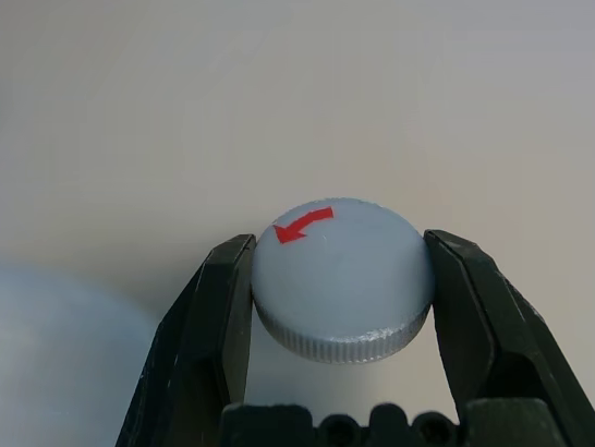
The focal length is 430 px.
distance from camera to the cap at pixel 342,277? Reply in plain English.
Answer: The cap at pixel 342,277 sits 11.1 centimetres from the camera.
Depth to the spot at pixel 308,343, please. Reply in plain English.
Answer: From the lens, the spot at pixel 308,343 is about 10.4 centimetres away.
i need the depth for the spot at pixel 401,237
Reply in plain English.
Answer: The spot at pixel 401,237 is at a depth of 12.0 centimetres.
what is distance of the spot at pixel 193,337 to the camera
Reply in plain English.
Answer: From where the picture was taken, the spot at pixel 193,337 is about 8.1 centimetres away.
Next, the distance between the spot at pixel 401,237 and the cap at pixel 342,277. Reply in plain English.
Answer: The 3D distance between the spot at pixel 401,237 and the cap at pixel 342,277 comes to 2.2 centimetres.
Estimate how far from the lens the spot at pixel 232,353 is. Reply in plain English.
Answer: Along the camera's viewing axis, the spot at pixel 232,353 is 8.7 centimetres out.
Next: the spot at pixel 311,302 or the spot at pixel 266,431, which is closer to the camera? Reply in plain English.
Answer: Comparing the spot at pixel 311,302 with the spot at pixel 266,431, the nearer to the camera is the spot at pixel 266,431.
